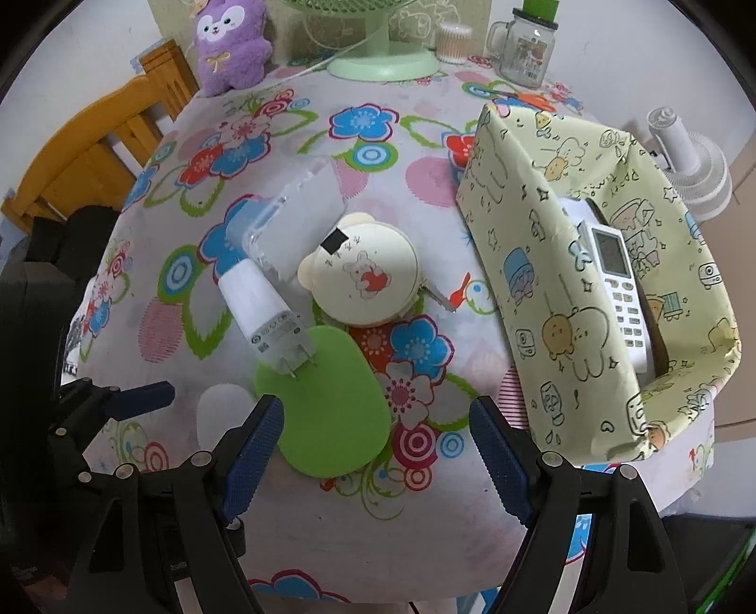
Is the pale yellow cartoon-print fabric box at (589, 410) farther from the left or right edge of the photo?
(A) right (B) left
(B)
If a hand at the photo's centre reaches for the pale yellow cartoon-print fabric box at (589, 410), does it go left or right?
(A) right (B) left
(A)
